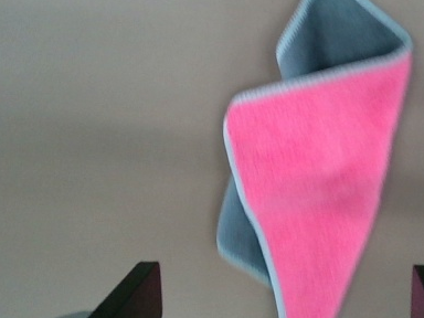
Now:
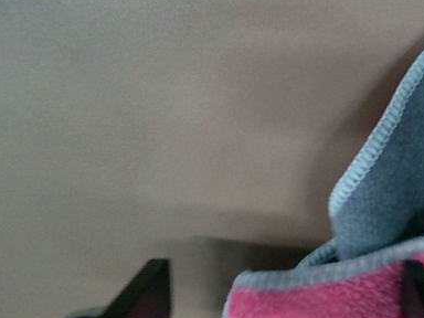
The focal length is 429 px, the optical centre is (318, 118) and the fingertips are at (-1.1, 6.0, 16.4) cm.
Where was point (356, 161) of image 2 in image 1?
[287, 31]
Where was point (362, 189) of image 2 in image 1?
[292, 47]
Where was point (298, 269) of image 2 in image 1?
[262, 88]
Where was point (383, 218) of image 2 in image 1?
[302, 63]
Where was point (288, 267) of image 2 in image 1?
[257, 87]
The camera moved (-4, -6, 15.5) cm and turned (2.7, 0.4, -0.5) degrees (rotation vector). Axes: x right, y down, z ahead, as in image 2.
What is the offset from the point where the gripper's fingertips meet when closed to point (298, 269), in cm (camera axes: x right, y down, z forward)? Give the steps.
Match in image 1: (262, 88)
Lens distortion: small
Corrected for the turn = (262, 88) rotated by (-2.7, -0.4, 0.5) degrees = (259, 108)
Shift in y = 108 - 269 = -161 px
Pixels from centre = 108 - 118 = -10 px
Depth = (focal length · move down - pixels from centre · move ahead) / shift = (429 · (-6) - (-10) · 15.5) / (-161) = (-2574 - (-155)) / (-161) = -2419 / (-161) = 15.0 cm
Right of the camera = (x - centre x) · depth / focal length = (298 - 318) · 15.0 / 429 = -0.7 cm
Down from the camera = (y - centre y) · depth / focal length = (269 - 118) · 15.0 / 429 = 5.3 cm
Offset = (right, down, depth) - fingertips = (-0.7, 5.3, 15.0) - (-1.1, 6.0, 16.4) = (0.4, -0.7, -1.4) cm
If I closed now, would that point be between the fingertips? yes
